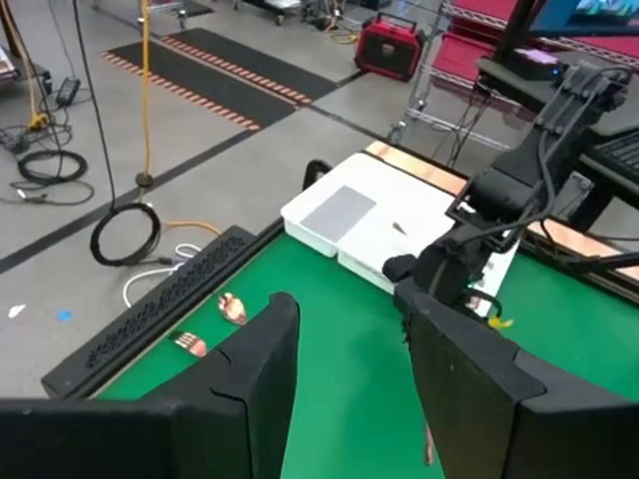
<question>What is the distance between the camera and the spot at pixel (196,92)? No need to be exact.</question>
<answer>Depth: 297 centimetres.</answer>
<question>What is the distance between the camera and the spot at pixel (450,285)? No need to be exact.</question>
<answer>Depth: 46 centimetres.</answer>
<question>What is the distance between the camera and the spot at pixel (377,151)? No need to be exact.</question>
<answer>Depth: 109 centimetres.</answer>
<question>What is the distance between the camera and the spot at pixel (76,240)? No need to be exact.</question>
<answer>Depth: 182 centimetres.</answer>
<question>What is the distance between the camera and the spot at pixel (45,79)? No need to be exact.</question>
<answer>Depth: 257 centimetres.</answer>
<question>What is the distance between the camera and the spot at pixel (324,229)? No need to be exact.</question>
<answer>Depth: 83 centimetres.</answer>
